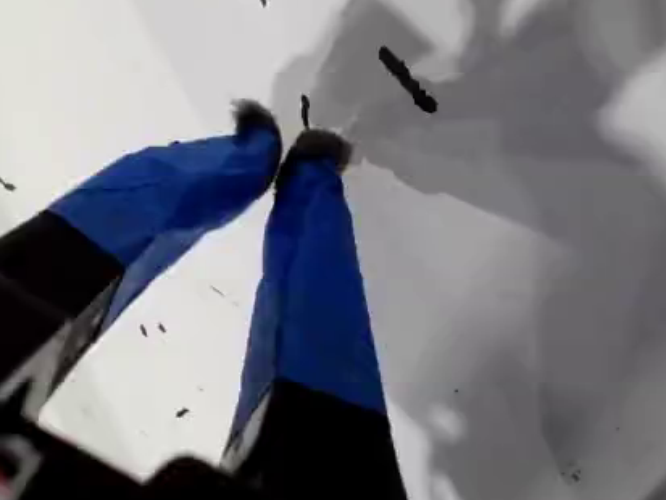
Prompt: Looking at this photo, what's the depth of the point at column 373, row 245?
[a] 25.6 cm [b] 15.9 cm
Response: [b]

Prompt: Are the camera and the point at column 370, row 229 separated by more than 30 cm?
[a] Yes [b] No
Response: [b]

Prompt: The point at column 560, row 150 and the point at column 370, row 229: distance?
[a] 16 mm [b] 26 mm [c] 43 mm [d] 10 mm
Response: [c]

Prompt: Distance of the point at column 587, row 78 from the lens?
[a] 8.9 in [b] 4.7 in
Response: [b]

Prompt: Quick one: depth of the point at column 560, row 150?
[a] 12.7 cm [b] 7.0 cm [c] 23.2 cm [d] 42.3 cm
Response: [a]

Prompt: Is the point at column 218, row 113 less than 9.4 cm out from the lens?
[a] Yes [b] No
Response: [b]

